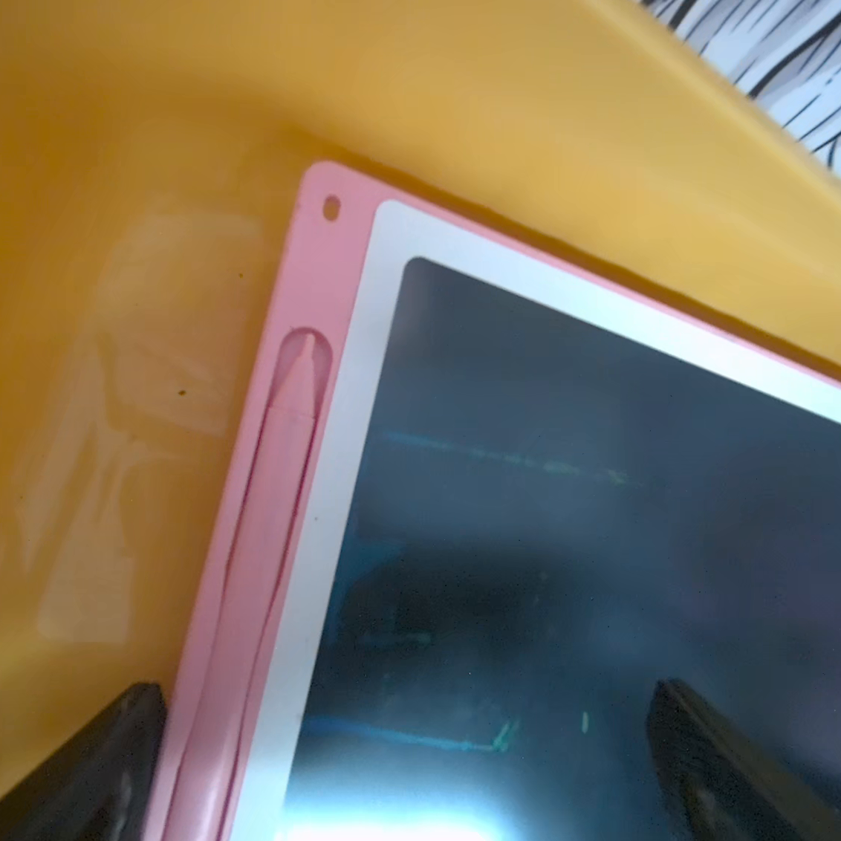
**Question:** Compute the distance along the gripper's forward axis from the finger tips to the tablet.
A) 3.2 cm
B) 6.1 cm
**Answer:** A

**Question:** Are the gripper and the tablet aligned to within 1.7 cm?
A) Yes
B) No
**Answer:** B

